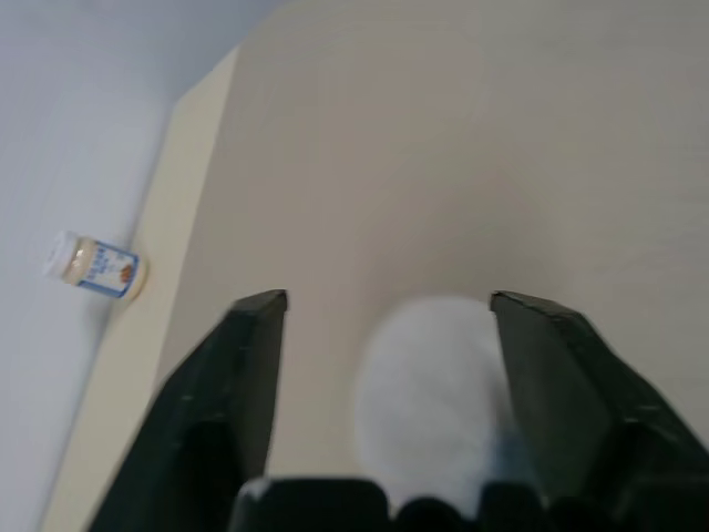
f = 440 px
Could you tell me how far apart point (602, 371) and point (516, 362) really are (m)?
That's roughly 0.024 m.
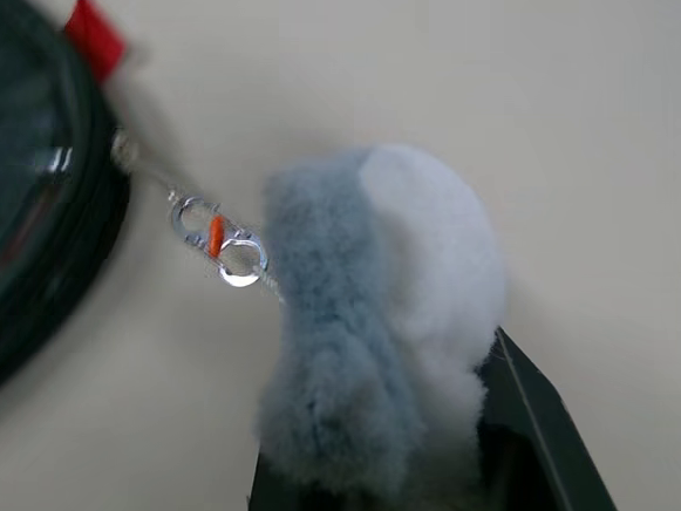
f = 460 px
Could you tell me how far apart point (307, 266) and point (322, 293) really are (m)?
That's roughly 0.004 m.
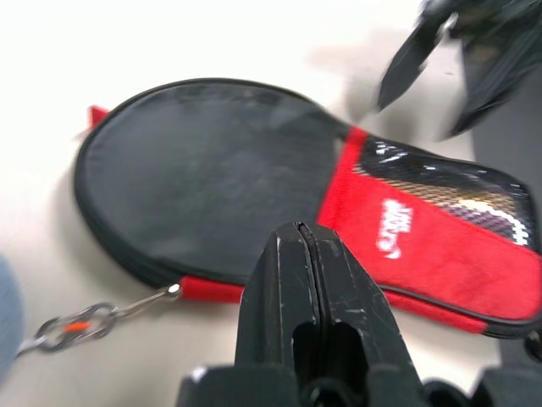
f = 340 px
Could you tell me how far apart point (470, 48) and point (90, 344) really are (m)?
That's roughly 0.275 m.
